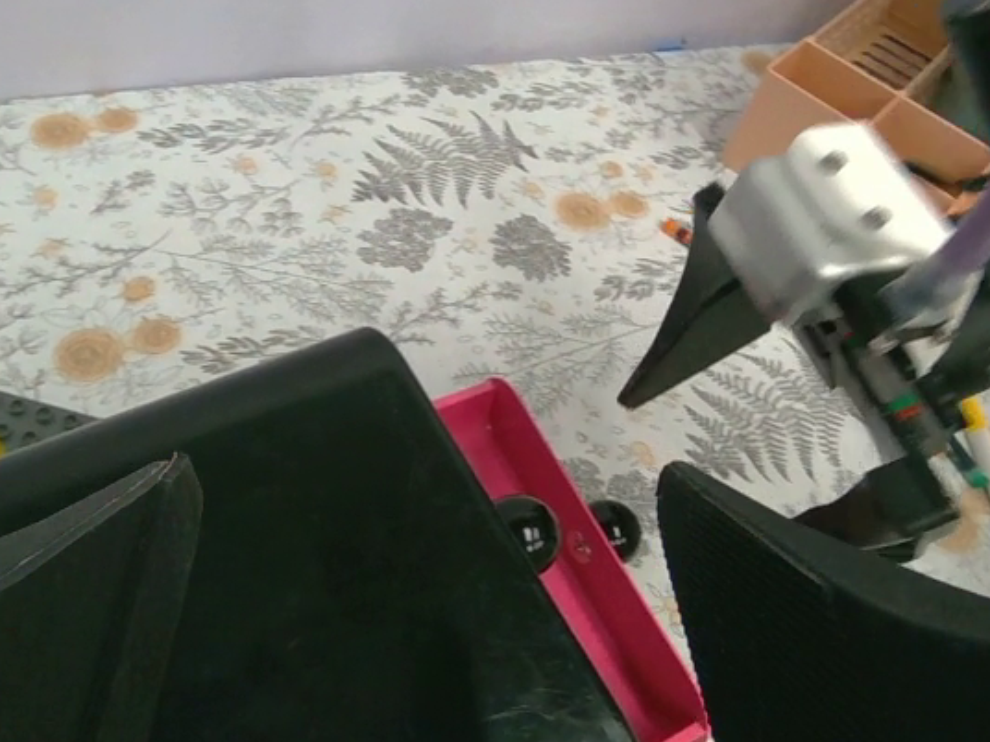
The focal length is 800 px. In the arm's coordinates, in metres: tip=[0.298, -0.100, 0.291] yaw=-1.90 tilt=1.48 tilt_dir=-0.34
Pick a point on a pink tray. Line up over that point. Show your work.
Pink tray: at (492, 427)
Going straight down, the gripper lands at: (380, 628)
Gap right in the image: about 0.057 m
Gap up in the image: about 0.127 m
Image right, in the arm's axes = (cos(yaw), sin(yaw)) = (cos(-1.90), sin(-1.90)) = (-0.323, -0.946)
Image up, in the arm's axes = (-sin(yaw), cos(yaw)) = (0.946, -0.323)
Move = gap right * image right + gap up * image up = 0.057 * (-0.323, -0.946) + 0.127 * (0.946, -0.323) = (0.102, -0.095) m
Target = tip + move = (0.298, -0.100) + (0.102, -0.095) = (0.400, -0.195) m
Distance to move = sqrt(0.102^2 + (-0.095)^2) = 0.139 m
Lined up to begin with (within 0.02 m)? 0.139 >= 0.02, so no
